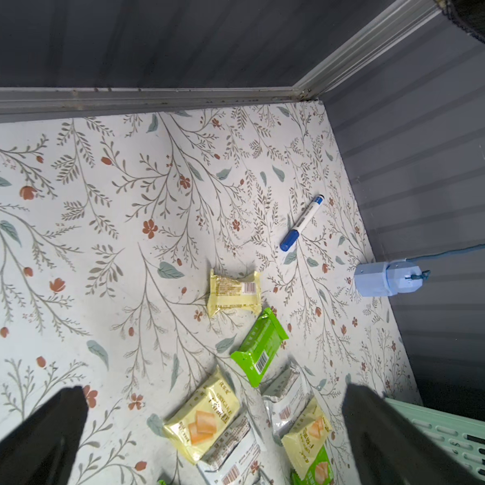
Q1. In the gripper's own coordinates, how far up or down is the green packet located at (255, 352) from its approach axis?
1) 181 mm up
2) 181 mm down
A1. 2

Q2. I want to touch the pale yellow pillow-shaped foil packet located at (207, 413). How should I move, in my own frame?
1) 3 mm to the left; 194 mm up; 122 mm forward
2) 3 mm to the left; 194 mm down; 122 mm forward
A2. 2

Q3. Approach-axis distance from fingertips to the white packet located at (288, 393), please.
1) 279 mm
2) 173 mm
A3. 2

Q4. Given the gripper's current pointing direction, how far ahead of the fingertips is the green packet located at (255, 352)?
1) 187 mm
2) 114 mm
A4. 1

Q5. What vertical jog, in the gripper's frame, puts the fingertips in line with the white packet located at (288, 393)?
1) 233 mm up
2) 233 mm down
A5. 2

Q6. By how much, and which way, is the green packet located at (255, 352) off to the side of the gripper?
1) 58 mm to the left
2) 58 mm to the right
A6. 2

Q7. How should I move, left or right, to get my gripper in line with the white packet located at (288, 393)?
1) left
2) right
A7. 2

